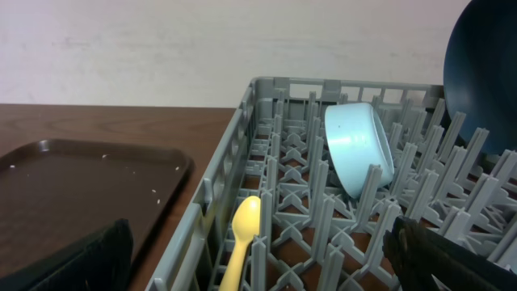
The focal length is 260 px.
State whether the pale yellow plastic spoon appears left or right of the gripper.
left
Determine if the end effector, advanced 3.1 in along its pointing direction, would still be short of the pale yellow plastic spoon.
yep
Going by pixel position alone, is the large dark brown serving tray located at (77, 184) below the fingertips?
nope
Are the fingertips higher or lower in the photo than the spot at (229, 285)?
higher
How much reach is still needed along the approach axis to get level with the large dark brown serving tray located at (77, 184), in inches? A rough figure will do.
about 10 in
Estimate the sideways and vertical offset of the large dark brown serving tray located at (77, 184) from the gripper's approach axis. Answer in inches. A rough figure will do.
left by 10 in and down by 5 in
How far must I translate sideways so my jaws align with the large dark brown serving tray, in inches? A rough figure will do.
left by 10 in
